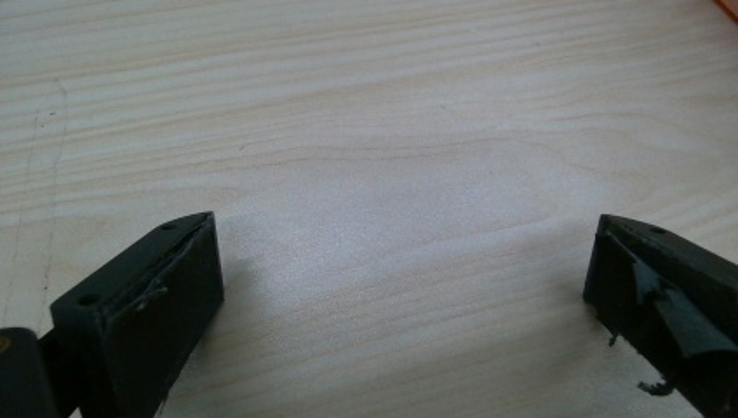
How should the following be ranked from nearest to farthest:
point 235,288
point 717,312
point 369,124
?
point 717,312 < point 235,288 < point 369,124

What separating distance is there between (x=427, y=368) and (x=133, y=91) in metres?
0.141

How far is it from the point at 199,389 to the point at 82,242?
2.33 inches

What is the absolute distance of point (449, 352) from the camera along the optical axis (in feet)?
0.339

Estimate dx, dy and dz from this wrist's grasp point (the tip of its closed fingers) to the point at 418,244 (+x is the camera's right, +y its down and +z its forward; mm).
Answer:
(6, 3, 3)

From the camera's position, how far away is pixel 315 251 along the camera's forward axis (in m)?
0.115

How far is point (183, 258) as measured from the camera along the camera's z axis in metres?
0.075

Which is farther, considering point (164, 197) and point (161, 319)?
point (164, 197)

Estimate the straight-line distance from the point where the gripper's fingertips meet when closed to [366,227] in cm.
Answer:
1.2

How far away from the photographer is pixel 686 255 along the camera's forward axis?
0.228 feet

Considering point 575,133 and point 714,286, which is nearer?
point 714,286

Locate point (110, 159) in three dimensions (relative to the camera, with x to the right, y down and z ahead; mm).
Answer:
(-88, -17, 128)

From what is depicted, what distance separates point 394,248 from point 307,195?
3.3cm

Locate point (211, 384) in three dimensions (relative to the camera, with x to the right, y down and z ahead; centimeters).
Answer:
(-4.2, 4.6, 9.9)

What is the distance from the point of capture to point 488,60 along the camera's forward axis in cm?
14.8

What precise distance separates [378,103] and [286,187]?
46 mm

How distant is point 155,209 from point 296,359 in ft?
0.215

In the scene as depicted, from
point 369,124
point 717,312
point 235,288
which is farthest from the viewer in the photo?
point 369,124

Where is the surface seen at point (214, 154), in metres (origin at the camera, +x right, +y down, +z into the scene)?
(-0.053, -0.019, 0.129)

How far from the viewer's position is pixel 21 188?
0.402 feet

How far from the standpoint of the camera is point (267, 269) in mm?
112

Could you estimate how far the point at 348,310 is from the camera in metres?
0.108

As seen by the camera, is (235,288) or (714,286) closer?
(714,286)

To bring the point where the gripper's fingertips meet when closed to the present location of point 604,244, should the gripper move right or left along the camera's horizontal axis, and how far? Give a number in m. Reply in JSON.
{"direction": "right", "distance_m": 0.044}

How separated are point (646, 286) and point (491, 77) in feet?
0.317

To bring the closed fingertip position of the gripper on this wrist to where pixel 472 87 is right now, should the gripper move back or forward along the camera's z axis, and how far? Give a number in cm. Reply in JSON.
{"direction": "forward", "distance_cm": 2.9}

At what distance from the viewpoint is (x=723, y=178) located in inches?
5.00
